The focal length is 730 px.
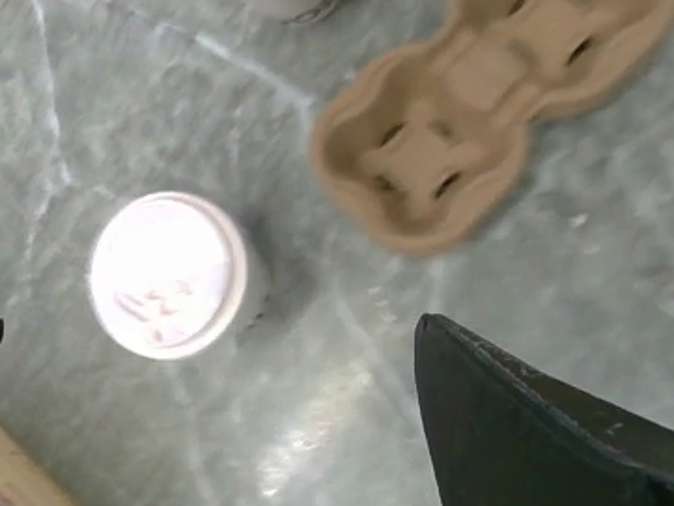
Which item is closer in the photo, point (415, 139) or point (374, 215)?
point (374, 215)

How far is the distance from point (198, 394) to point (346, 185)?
178mm

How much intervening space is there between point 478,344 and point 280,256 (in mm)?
366

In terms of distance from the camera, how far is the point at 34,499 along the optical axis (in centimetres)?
45.0

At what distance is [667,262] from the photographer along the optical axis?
450 millimetres

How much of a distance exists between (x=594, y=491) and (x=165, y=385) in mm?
438

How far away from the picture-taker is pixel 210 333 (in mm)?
372

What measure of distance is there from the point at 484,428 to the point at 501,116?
1.046ft

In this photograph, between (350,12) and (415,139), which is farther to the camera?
(350,12)

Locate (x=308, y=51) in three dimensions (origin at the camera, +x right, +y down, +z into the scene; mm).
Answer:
(-20, -138, 502)

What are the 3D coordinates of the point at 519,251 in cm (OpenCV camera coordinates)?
(11.0, -0.1, 46.4)

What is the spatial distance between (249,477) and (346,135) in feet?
0.742

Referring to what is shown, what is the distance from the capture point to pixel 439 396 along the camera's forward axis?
135mm

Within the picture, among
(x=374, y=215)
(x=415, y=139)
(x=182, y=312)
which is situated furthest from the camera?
(x=415, y=139)

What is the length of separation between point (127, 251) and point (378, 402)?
187 millimetres

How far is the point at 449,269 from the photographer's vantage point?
469 millimetres

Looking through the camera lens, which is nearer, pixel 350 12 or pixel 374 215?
pixel 374 215

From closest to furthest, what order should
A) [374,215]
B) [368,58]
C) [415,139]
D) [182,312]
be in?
1. [182,312]
2. [374,215]
3. [415,139]
4. [368,58]

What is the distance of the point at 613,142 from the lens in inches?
18.25

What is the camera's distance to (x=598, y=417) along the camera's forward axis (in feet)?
0.318

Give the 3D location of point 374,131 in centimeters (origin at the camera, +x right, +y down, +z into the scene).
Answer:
(2.1, -7.2, 44.3)

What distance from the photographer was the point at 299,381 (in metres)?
0.475

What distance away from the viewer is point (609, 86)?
0.404 metres
